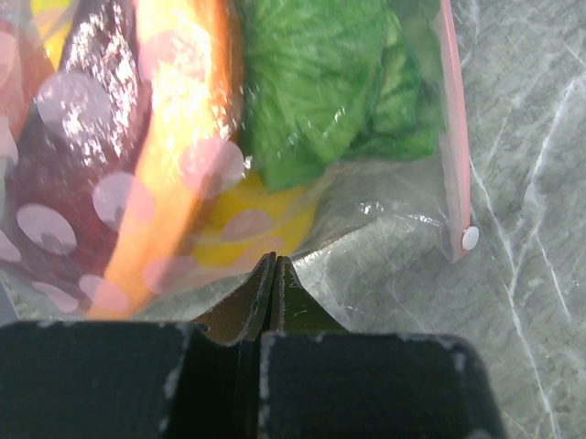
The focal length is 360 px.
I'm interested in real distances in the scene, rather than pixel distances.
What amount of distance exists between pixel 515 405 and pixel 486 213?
12.5cm

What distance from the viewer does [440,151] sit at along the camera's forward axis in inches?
9.52

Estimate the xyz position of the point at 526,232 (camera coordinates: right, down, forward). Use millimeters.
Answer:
(155, 7, 234)

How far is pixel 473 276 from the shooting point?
0.239 m

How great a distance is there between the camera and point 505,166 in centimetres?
24.0

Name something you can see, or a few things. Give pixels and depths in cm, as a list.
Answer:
- green lettuce [320, 82]: 13.9 cm

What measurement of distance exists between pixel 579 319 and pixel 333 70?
222 mm

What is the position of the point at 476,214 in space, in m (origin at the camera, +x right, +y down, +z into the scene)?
(0.125, -0.005, 0.241)

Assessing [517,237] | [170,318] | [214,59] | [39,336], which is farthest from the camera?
[170,318]

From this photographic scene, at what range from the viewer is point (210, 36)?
12.0 centimetres

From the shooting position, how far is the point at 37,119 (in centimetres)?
12.9

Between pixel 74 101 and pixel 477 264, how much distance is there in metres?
0.242

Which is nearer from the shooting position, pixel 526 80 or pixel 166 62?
pixel 166 62

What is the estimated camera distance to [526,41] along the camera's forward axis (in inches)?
9.55

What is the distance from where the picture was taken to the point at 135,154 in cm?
13.0

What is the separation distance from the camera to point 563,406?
8.78 inches

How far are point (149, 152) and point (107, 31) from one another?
0.043 meters
